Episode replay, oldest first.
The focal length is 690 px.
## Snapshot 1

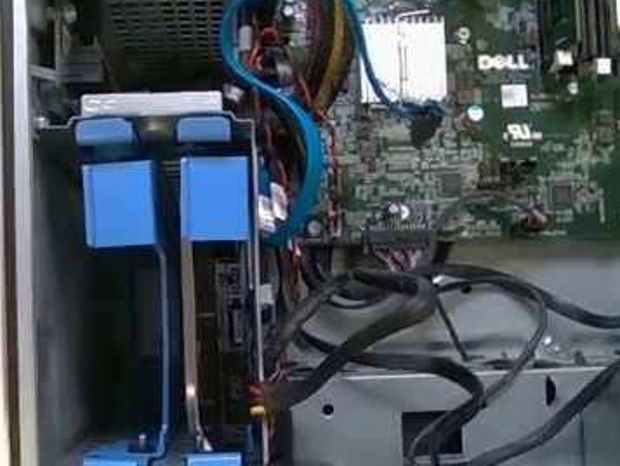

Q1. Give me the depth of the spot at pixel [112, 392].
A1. Approx. 31.5 cm.

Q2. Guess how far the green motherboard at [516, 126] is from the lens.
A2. Approx. 37.7 cm.

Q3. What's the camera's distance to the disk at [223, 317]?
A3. Approx. 21.4 cm.

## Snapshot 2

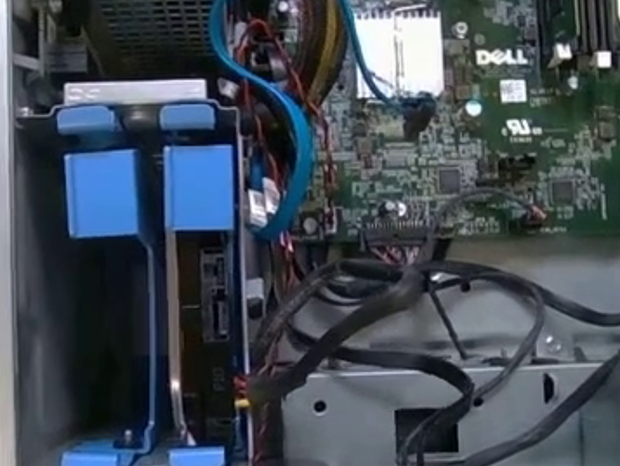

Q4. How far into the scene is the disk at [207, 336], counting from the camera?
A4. Approx. 20.8 cm.

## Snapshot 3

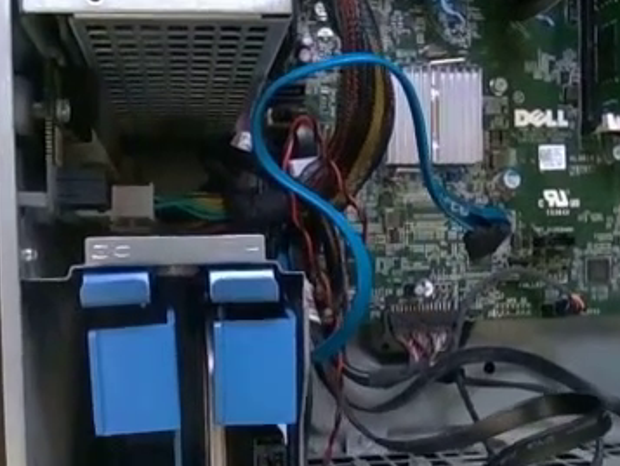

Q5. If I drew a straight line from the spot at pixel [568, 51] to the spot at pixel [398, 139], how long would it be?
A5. Approx. 9.3 cm.

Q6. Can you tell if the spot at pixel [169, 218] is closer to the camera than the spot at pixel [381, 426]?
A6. Yep.

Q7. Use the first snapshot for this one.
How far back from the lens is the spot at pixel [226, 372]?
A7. Approx. 20.9 cm.

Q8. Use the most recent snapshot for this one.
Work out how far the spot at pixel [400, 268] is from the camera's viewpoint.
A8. Approx. 31.8 cm.

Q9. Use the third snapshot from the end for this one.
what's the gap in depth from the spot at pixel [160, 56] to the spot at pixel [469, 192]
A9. Approx. 5.8 cm.

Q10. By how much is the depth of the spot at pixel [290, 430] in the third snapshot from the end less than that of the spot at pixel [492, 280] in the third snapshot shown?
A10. 6.5 cm.

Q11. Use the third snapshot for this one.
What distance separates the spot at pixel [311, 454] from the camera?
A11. Approx. 29.9 cm.

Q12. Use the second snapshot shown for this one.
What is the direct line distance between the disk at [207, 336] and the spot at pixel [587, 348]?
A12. Approx. 23.0 cm.

